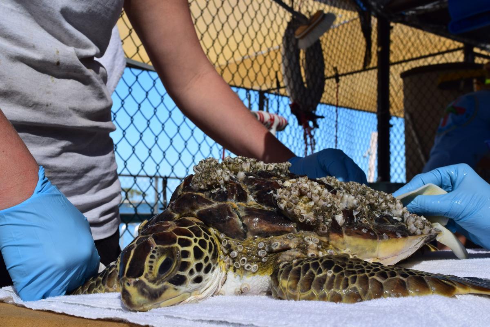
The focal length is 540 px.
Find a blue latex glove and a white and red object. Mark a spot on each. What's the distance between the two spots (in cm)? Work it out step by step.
Blue latex glove: pixel (328, 166), depth ~ 102.7 cm
White and red object: pixel (271, 120), depth ~ 186.3 cm
Difference across the image ~ 16.6 cm
Depth difference = 186.3 - 102.7 = 83.6 cm
Total distance = sqrt(difference across the image**2 + depth difference**2) = sqrt(16.6**2 + 83.6**2) = 85.2 cm
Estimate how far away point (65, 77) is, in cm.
82.8
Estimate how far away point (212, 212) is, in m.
0.767
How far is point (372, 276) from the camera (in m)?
0.645
